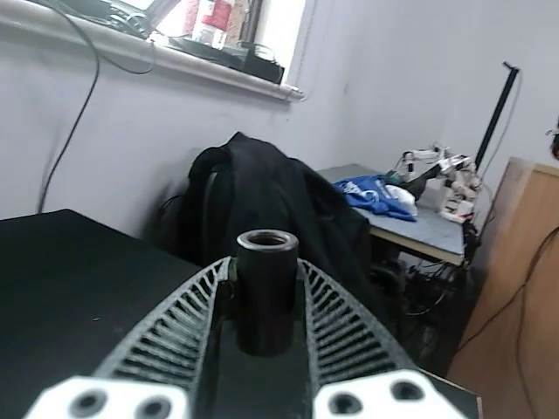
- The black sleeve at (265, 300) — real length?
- Around 1.7 in.
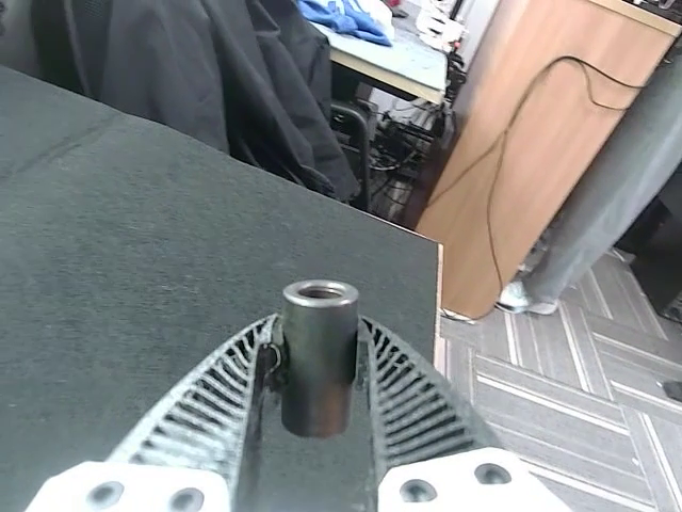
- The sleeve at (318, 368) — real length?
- Around 1.6 in.
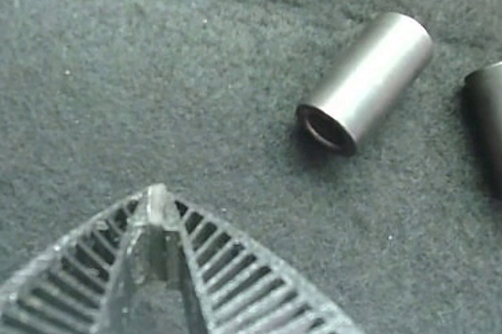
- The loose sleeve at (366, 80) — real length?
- Around 1.4 in.
